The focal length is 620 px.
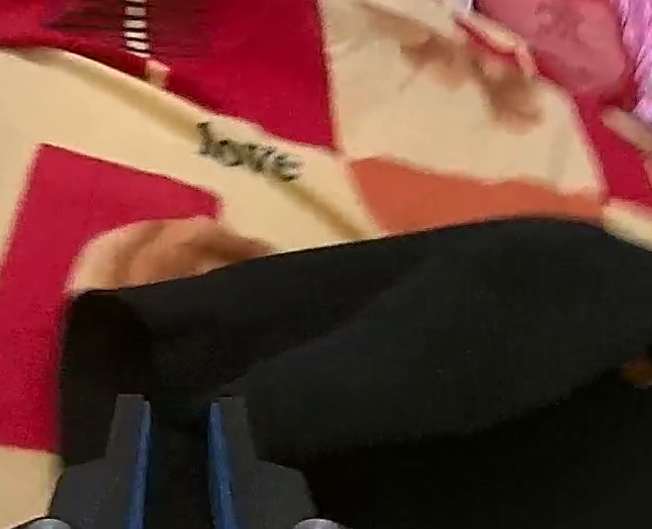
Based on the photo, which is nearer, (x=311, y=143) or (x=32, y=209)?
(x=32, y=209)

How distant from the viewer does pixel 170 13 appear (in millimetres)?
370

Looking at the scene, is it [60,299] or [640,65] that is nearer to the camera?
[60,299]

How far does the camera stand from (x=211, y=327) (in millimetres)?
178

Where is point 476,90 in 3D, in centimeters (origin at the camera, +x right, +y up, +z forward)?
(12.0, 13.1, 45.7)

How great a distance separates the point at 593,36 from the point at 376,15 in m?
0.860

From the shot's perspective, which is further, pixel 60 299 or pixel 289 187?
pixel 289 187

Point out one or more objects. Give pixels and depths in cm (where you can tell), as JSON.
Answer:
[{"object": "black pants", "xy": [437, 337]}, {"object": "yellow-and-red blanket", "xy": [22, 176], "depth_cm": 23.3}]

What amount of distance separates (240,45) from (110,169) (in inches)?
6.51

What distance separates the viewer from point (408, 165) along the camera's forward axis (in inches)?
15.57

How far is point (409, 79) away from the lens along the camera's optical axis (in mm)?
430

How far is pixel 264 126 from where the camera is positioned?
1.163ft

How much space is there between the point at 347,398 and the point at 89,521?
92 millimetres

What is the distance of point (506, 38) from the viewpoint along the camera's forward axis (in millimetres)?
720

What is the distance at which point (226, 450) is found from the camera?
0.310 feet

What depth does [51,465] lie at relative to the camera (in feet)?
0.510

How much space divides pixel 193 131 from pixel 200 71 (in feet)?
0.237

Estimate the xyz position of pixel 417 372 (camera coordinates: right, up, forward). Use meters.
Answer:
(0.026, -0.029, 0.169)
